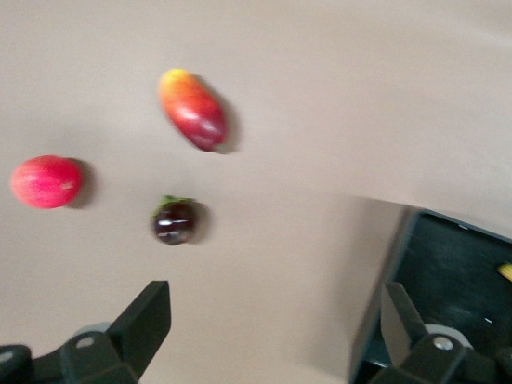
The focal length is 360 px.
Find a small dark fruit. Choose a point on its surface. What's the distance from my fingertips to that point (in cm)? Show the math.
Where the fingertips would meet: pixel (275, 301), depth ≈ 16.4 cm
Small dark fruit: pixel (175, 223), depth ≈ 47.0 cm
Ahead = object depth − fingertip depth = 47.0 − 16.4 = 30.6 cm
Right of the fingertips ≈ -15.1 cm
Down from the fingertips ≈ 1.5 cm
Total distance = √(ahead² + right² + down²) = √(30.6² + (-15.1)² + 1.5²) = 34.2 cm
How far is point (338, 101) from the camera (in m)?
0.484
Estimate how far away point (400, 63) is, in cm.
47.1
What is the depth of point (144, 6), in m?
0.518
